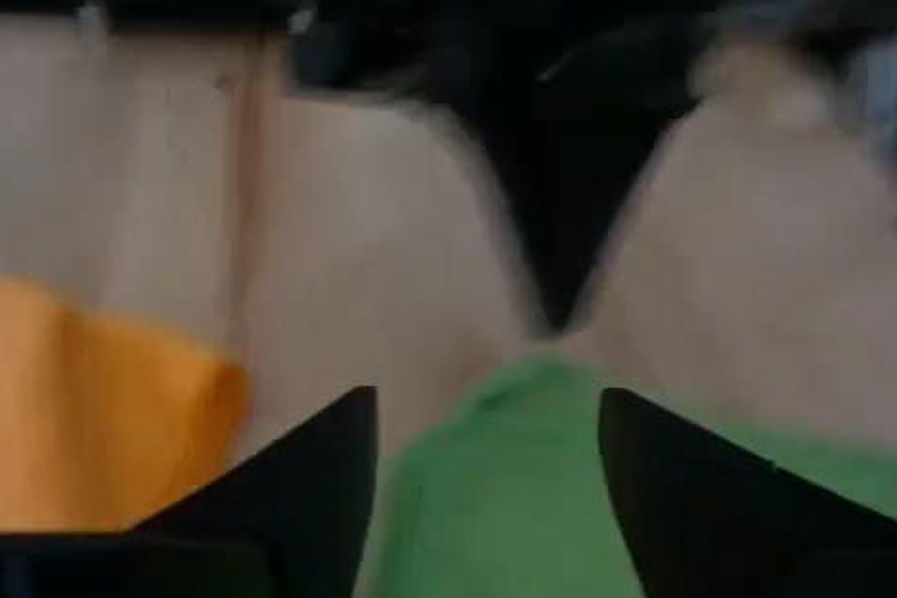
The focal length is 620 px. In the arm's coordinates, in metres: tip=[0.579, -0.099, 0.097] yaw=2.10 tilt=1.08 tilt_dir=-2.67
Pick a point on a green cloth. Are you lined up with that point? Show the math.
Green cloth: pixel (505, 576)
Spot straight below the gripper: (453, 584)
Offset right in the picture ≈ 0.015 m
Offset up in the picture ≈ 0.003 m
Picture right, in the arm's axes = (cos(yaw), sin(yaw)) = (cos(2.10), sin(2.10)) = (-0.505, 0.863)
Picture up, in the arm's axes = (-sin(yaw), cos(yaw)) = (-0.863, -0.505)
Move = offset right × picture right + offset up × picture up = 0.015 × (-0.505, 0.863) + 0.003 × (-0.863, -0.505) = (-0.010, 0.011) m
Target = tip + move = (0.579, -0.099) + (-0.010, 0.011) = (0.569, -0.088) m
Length of the move = √((-0.010)² + 0.011²) = 0.015 m
Lined up (within 0.02 m)? 0.015 < 0.02, so yes
